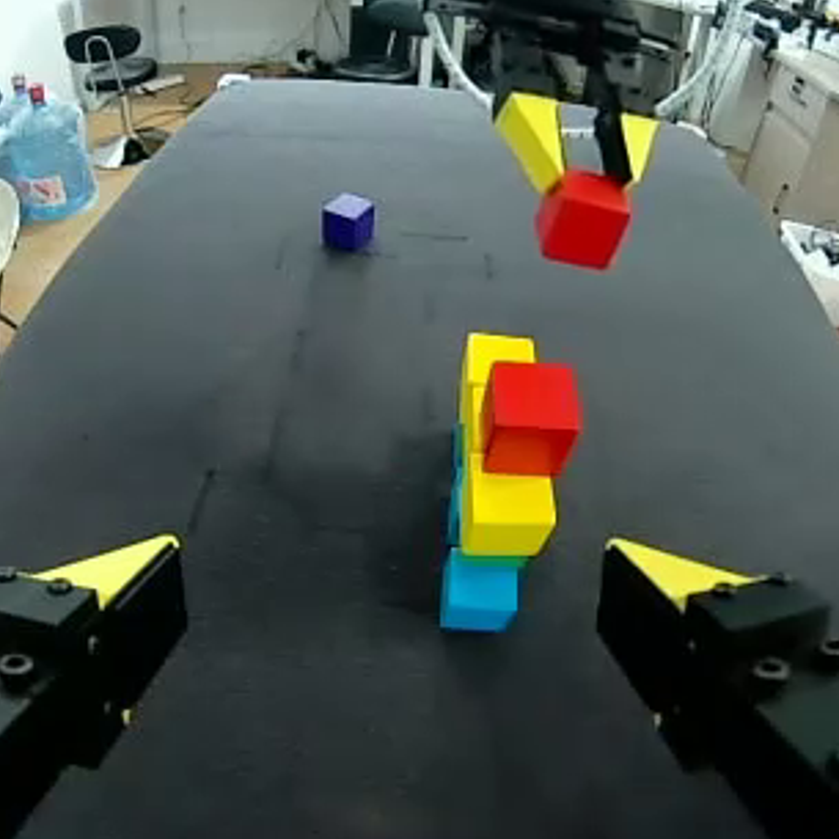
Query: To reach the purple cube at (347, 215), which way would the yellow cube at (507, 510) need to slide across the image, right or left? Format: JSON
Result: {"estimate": "left"}
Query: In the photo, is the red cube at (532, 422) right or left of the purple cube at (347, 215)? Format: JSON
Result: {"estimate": "right"}
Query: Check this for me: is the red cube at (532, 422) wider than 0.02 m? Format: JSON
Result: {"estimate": true}
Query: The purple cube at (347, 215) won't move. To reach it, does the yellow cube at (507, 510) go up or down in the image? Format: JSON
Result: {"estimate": "up"}
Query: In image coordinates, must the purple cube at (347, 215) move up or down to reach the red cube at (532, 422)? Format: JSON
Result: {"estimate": "down"}
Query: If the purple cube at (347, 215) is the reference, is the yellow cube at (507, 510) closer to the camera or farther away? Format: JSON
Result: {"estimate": "closer"}
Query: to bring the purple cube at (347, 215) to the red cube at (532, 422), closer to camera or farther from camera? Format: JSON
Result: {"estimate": "closer"}
